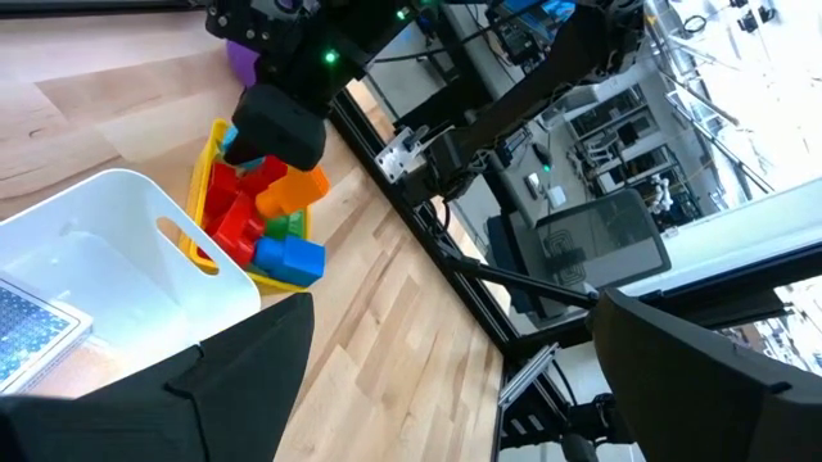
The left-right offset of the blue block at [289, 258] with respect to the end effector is 12 centimetres left.
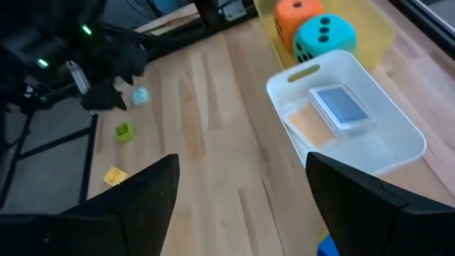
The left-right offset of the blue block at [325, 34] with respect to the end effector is 15 centimetres right.
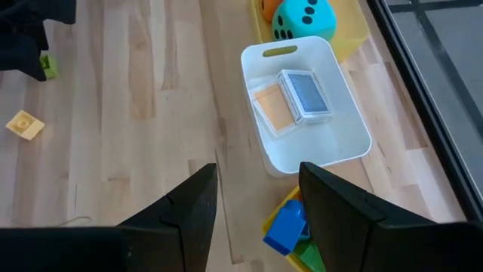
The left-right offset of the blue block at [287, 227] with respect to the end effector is 4 centimetres right.
